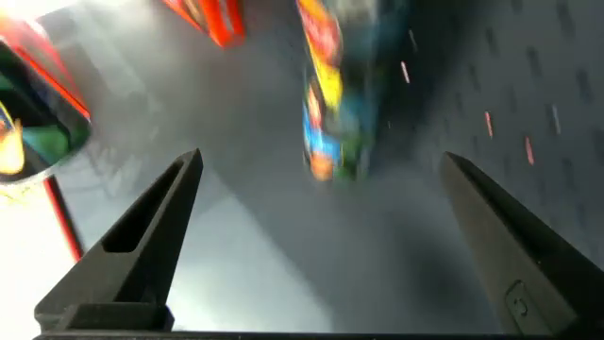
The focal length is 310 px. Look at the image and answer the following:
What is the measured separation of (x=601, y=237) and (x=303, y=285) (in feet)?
0.712

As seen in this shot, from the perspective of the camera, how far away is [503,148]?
0.723 ft

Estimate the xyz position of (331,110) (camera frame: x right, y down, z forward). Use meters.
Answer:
(0.022, -0.043, 0.219)

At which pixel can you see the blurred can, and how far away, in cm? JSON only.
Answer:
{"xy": [334, 105], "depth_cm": 21.5}

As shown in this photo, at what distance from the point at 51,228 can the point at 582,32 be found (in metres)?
0.440

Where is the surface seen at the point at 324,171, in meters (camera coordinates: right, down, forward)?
(0.023, 0.001, 0.291)

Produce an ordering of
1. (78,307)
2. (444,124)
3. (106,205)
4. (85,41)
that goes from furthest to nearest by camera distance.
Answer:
(85,41)
(106,205)
(444,124)
(78,307)

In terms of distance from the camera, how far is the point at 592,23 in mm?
144

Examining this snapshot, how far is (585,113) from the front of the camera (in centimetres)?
16.9

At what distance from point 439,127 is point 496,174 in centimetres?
5.7

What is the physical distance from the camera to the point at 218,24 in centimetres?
39.5

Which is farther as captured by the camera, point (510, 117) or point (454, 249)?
point (454, 249)

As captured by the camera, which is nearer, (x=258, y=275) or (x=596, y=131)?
(x=596, y=131)

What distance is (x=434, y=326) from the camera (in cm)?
25.0

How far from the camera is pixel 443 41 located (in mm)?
205

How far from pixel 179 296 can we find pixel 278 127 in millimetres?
201

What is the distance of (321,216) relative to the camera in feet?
0.983

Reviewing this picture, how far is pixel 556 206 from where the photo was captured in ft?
0.711
